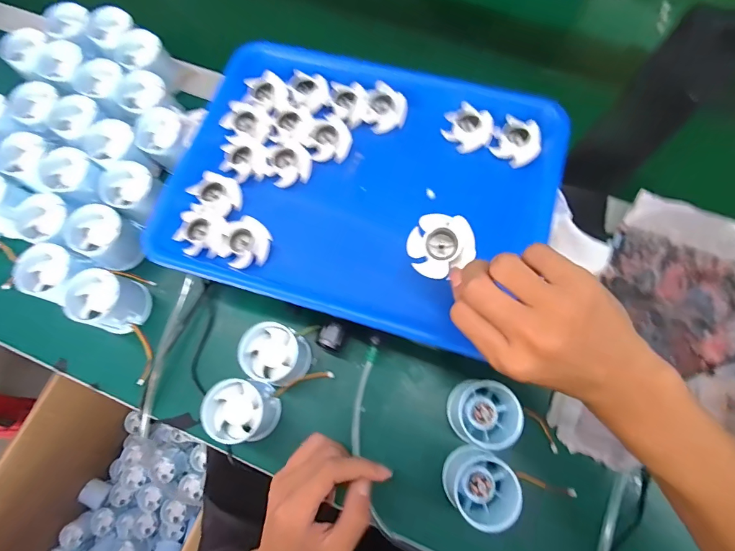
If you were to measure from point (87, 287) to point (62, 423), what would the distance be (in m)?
0.560

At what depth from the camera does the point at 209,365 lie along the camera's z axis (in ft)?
1.300

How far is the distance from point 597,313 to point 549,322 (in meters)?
0.030

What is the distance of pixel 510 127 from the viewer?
1.199 feet

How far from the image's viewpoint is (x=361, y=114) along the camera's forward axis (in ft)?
1.258

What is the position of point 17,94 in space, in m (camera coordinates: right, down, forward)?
(-0.394, -0.204, 0.445)

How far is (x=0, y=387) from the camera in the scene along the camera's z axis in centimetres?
111.9

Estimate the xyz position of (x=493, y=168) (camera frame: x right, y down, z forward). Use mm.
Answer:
(118, -100, 368)

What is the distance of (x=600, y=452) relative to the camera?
354 millimetres

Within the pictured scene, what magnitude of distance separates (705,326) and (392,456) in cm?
32.5

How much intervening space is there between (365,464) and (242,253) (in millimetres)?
196

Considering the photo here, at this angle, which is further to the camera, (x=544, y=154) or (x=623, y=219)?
(x=623, y=219)

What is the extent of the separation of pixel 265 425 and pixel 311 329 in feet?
0.319

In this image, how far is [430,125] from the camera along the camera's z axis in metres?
0.388

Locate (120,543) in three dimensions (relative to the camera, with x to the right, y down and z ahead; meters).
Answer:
(-0.538, 0.584, 0.861)

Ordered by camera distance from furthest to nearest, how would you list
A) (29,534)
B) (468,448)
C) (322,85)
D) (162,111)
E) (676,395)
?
(29,534) > (162,111) > (322,85) > (468,448) > (676,395)

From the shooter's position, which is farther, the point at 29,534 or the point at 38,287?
the point at 29,534

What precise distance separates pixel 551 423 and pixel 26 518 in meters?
1.004

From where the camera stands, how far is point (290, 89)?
39.3 centimetres

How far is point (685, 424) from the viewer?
0.224m

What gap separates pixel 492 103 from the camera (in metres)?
0.382

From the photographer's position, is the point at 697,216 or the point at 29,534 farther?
the point at 29,534

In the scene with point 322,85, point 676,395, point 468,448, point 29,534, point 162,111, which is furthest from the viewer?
point 29,534
